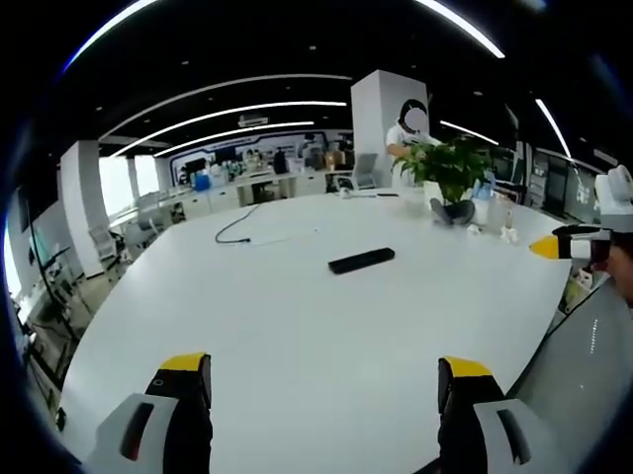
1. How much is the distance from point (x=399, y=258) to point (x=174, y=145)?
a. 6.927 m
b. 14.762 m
a
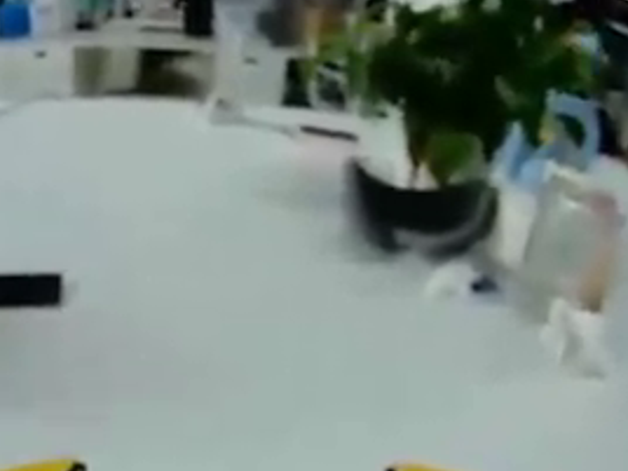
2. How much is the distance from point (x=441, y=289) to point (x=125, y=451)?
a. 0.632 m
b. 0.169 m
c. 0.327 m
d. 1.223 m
c
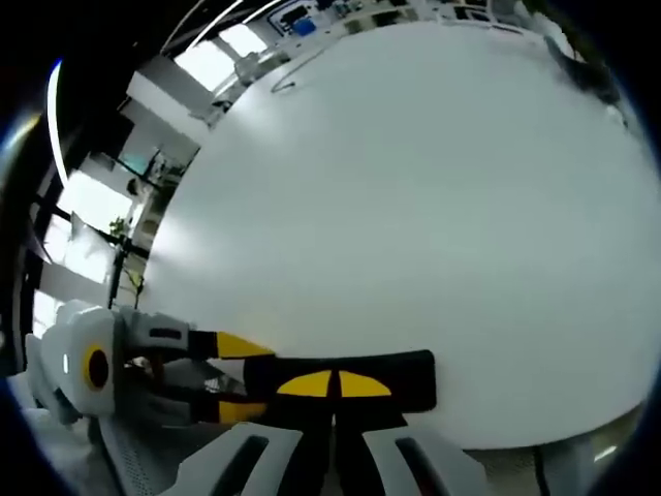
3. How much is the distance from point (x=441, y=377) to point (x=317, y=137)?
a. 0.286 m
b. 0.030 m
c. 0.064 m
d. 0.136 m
a
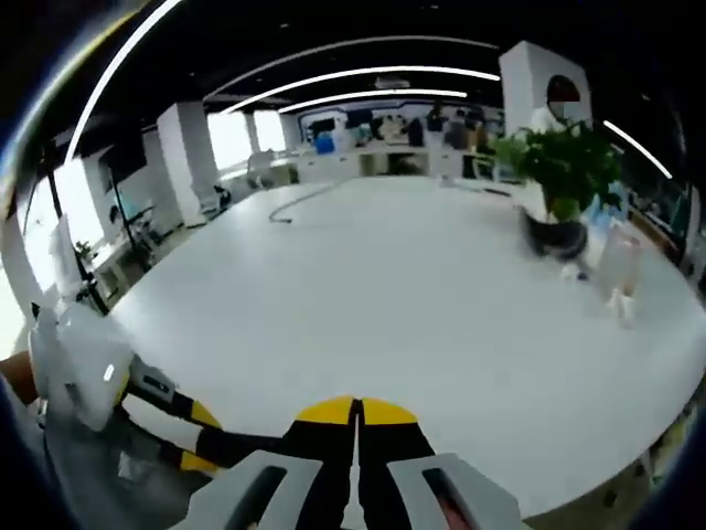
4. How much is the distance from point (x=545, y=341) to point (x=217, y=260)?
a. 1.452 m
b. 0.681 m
b
